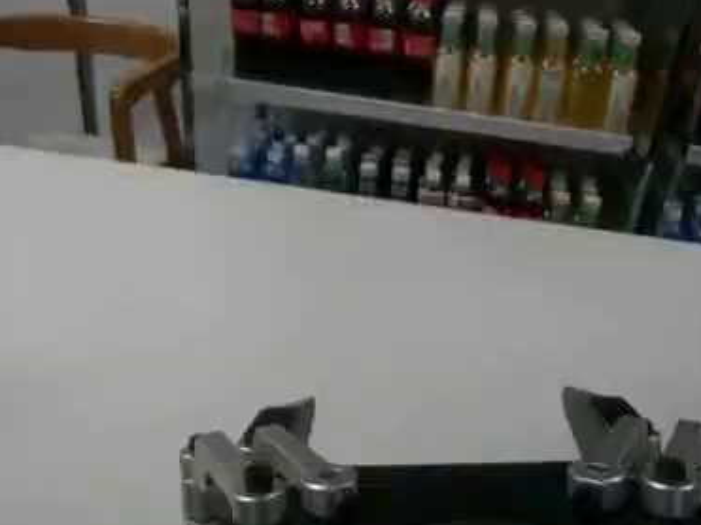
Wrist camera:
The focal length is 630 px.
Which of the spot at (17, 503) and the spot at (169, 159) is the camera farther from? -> spot at (169, 159)
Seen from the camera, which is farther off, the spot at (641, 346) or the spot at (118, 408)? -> spot at (641, 346)
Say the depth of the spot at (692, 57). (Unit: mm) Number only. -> 1081
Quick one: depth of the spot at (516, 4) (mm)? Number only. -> 1512
